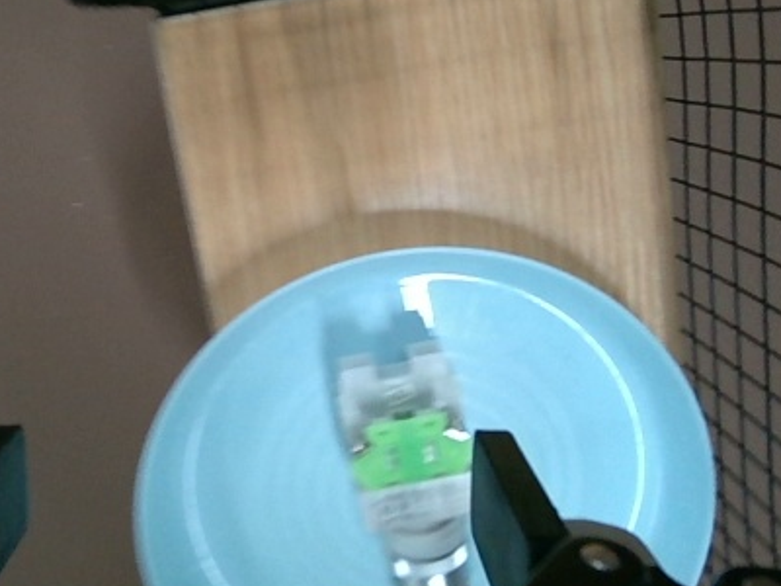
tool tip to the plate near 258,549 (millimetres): 112
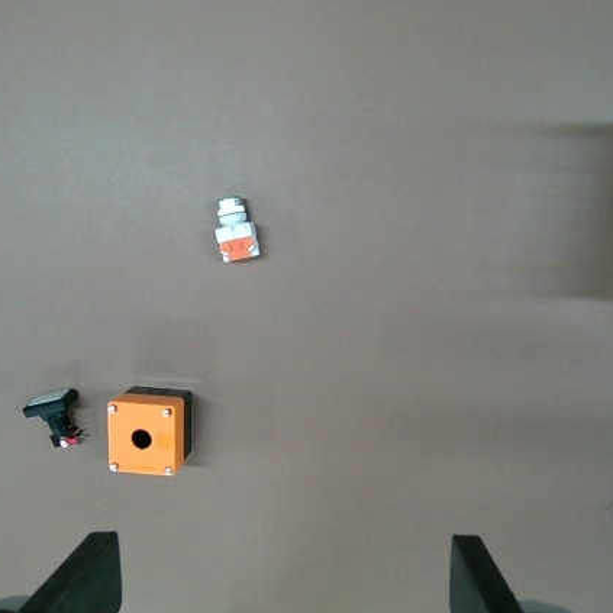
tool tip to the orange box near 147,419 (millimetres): 447
